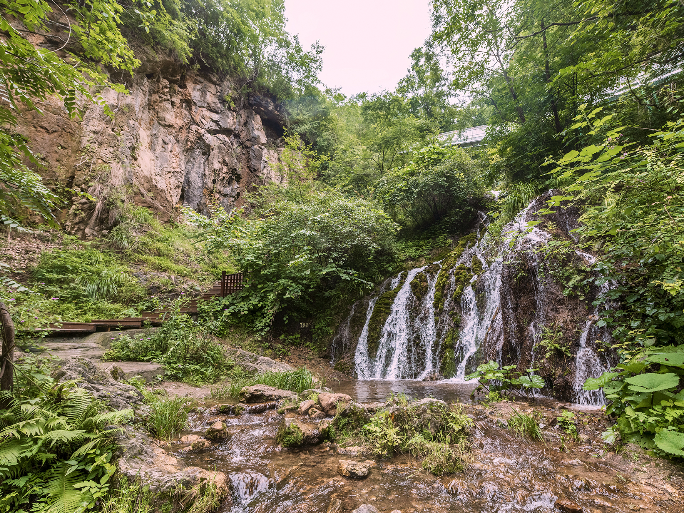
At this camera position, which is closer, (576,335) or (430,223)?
(576,335)

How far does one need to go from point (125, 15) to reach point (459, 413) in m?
16.6

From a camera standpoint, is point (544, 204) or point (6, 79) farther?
point (544, 204)

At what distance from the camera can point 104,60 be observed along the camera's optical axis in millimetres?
3082

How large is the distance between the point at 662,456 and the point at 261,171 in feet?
60.1

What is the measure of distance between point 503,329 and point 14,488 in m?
7.03

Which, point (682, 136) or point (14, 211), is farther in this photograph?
point (682, 136)

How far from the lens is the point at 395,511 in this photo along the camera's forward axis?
2.20 metres

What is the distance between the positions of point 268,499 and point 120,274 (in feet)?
28.5

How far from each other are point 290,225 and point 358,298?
132 inches

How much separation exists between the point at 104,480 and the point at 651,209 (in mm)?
6409

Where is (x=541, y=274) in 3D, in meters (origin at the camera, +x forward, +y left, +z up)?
(5.78, -4.31, -0.39)

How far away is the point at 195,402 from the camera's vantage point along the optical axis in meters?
4.50

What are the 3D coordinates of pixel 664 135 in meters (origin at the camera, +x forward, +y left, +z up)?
(3.32, -4.08, 1.52)

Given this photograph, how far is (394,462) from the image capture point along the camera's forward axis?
9.70ft

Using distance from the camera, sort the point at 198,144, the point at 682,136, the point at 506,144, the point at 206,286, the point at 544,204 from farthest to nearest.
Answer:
the point at 198,144 → the point at 206,286 → the point at 506,144 → the point at 544,204 → the point at 682,136

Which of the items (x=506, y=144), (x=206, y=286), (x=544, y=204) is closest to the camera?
(x=544, y=204)

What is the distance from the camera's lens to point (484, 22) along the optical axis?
8.36m

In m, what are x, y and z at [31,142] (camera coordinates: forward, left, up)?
(8.66, 9.08, 3.36)

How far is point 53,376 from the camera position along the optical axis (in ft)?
9.80

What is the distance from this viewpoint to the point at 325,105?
2000cm

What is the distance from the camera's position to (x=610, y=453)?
273 centimetres

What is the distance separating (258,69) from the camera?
17411 mm
